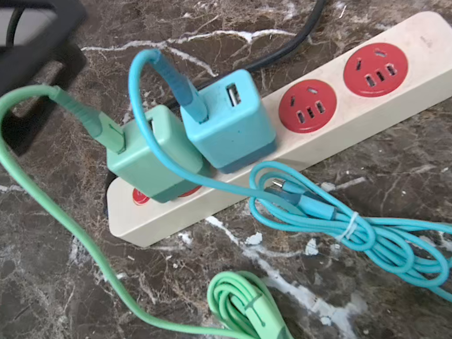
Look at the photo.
### From this photo, how wide is the teal adapter at (231,133) (m)? Roughly is fine. Leave out the unit.
0.04

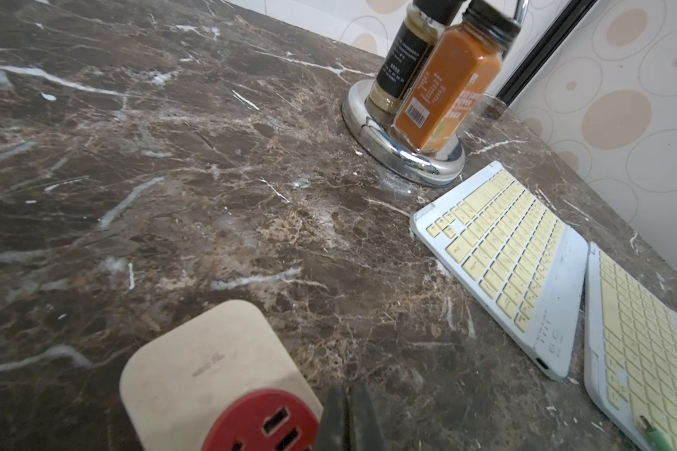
### From this photo, how wide is the orange spice jar (m)? Roughly is fine. Leave out the unit.
0.05

